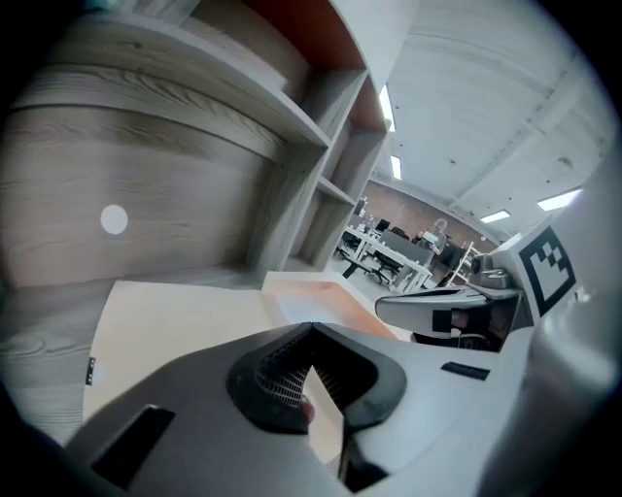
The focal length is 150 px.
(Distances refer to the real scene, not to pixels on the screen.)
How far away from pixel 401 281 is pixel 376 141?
300.8 cm

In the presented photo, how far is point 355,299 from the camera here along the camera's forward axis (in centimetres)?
33.9

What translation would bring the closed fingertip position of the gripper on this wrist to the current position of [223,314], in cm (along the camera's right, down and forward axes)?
(-15.7, 5.9, 11.2)

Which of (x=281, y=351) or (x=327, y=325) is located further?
(x=327, y=325)

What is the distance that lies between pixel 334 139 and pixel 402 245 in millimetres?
2253

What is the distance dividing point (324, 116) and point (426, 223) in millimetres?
5259

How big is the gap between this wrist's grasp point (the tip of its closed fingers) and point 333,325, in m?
0.014

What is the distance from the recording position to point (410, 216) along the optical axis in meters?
4.181

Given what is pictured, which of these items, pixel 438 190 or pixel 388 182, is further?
pixel 388 182

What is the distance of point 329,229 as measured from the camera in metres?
0.527

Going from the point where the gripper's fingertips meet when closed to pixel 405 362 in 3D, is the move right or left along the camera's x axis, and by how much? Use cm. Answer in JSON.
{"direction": "right", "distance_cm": 3.2}

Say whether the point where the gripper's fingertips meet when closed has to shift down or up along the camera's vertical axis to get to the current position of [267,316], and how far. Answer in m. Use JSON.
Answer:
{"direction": "down", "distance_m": 0.078}

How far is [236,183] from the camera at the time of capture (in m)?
0.279

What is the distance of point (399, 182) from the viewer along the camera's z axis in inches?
164.08

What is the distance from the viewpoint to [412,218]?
4146mm

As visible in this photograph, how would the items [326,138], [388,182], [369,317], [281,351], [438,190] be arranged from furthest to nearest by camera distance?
[388,182] > [438,190] > [369,317] > [326,138] > [281,351]

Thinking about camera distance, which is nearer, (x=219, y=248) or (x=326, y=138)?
(x=326, y=138)

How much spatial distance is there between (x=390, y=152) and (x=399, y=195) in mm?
1855

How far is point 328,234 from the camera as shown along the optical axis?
1.748 feet

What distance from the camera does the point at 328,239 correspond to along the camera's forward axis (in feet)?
1.748

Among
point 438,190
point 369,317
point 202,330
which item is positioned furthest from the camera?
point 438,190

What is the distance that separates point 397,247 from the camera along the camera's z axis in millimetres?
2060

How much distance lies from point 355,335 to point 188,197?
323 mm

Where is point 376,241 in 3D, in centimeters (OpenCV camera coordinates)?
(107.4, -14.5, 221.7)

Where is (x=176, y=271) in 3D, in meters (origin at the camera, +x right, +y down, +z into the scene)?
(-0.289, 0.046, 0.254)

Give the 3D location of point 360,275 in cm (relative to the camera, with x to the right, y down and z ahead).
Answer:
(100.0, 49.1, 277.7)

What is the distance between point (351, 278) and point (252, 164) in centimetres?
249.5
